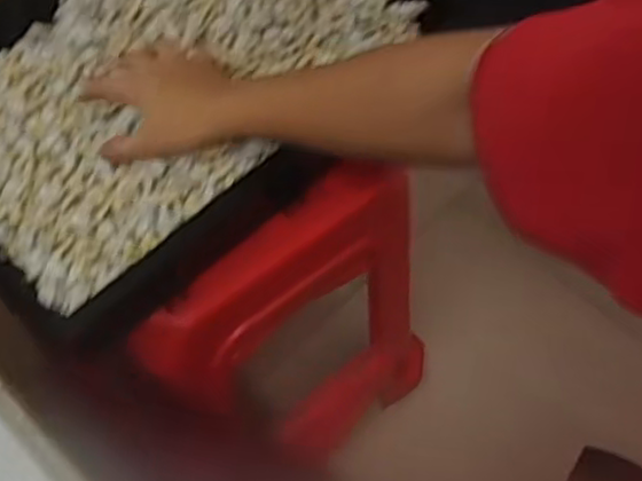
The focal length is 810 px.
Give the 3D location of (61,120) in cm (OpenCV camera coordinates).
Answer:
(-21.7, -10.0, 65.6)

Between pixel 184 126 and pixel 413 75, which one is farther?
pixel 184 126

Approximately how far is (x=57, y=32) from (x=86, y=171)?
5.90 inches

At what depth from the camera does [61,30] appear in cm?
69.4

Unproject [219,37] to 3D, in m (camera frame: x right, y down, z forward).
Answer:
(-0.090, -0.181, 0.704)

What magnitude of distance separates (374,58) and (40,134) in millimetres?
309

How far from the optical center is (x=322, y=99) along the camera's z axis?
51.4 cm

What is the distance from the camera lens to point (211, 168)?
62.9cm

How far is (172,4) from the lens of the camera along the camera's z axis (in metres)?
0.719

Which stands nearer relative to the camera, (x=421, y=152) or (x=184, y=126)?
(x=421, y=152)

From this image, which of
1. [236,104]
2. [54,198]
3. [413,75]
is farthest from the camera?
[54,198]

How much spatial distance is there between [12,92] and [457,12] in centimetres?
111.2

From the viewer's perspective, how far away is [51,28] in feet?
2.304

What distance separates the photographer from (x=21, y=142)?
2.123 ft

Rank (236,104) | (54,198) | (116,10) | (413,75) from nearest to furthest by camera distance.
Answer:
1. (413,75)
2. (236,104)
3. (54,198)
4. (116,10)

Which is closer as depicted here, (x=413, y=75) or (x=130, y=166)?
(x=413, y=75)

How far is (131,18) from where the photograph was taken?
27.82 inches

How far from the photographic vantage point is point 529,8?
5.157 feet

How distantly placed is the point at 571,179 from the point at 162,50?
41.7 centimetres

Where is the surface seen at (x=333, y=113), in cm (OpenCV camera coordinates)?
(0.7, -8.1, 50.9)

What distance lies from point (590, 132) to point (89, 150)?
0.438 metres

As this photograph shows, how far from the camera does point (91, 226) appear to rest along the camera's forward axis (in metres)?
0.604

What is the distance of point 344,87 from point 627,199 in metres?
0.226
